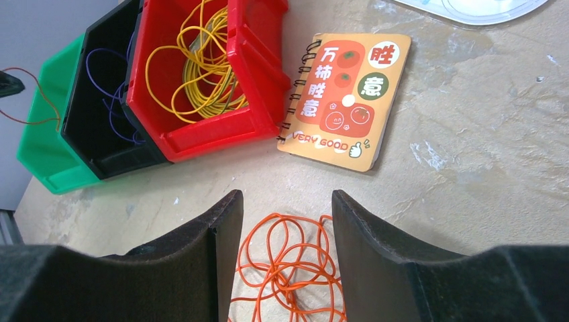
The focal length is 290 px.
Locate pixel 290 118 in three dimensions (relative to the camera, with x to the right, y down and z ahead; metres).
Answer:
(0.001, -0.038, 0.236)

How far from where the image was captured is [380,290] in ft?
0.232

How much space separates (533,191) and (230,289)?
0.531ft

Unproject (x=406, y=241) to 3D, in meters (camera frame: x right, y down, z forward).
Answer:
(0.033, 0.021, 0.082)

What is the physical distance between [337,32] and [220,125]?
128 mm

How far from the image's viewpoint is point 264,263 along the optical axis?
0.753 feet

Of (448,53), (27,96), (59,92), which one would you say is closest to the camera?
(448,53)

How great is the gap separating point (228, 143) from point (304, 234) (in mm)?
96

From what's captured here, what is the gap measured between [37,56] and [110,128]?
34.2 centimetres

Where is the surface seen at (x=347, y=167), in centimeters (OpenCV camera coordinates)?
(4.0, 0.1, 20.2)

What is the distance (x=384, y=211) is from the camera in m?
0.191

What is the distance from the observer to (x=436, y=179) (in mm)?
180

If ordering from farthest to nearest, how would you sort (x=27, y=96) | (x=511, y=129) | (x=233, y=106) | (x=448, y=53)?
(x=27, y=96), (x=233, y=106), (x=448, y=53), (x=511, y=129)

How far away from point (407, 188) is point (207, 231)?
140mm

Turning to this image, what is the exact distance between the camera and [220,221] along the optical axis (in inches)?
3.97

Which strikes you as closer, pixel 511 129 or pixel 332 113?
pixel 511 129

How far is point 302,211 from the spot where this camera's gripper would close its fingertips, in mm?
77

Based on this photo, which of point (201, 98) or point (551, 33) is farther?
point (201, 98)

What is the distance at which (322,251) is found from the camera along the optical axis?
20.1cm

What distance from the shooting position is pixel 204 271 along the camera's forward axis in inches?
3.25

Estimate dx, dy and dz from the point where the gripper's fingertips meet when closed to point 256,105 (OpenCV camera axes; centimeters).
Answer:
(-2.2, -5.8, 6.0)

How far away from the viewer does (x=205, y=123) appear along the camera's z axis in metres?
0.239

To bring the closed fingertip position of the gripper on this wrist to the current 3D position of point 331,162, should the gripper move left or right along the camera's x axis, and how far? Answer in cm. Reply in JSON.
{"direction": "right", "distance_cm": 3.1}

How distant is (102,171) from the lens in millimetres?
323

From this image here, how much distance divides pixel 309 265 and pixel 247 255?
0.056 metres

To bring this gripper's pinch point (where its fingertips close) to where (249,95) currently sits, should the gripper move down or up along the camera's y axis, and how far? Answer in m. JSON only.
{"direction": "up", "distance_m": 0.065}

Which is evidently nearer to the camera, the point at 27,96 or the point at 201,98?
the point at 201,98
